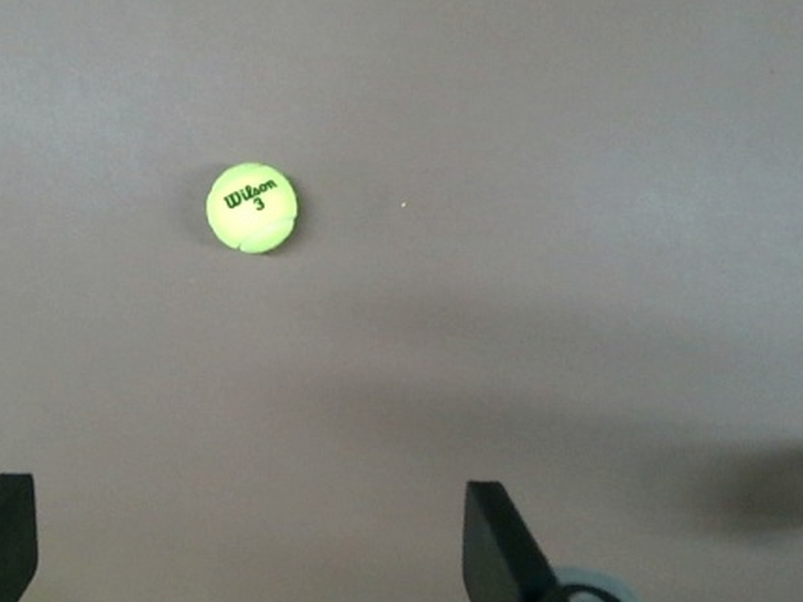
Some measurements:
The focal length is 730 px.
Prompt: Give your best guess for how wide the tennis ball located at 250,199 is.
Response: 7 centimetres

